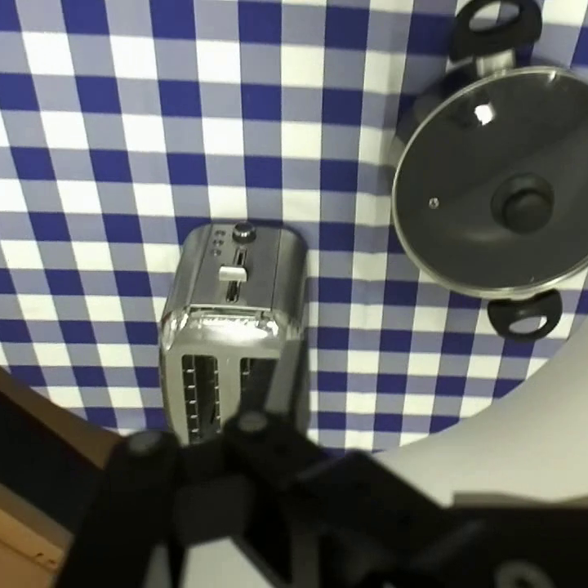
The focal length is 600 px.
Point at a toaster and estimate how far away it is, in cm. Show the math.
Pixel: (236, 303)
Opposite edges: (159, 332), (304, 334)
Size in pixels = √((304 - 159)² + (334 - 332)²) = 145 px
Real size ≈ 14.3 cm
Depth = focal length × real size / size in pixels = 600 × 14.3 / 145 = 59.2 cm
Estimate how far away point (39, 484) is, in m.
1.041
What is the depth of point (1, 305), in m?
0.785
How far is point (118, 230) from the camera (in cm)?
72.6
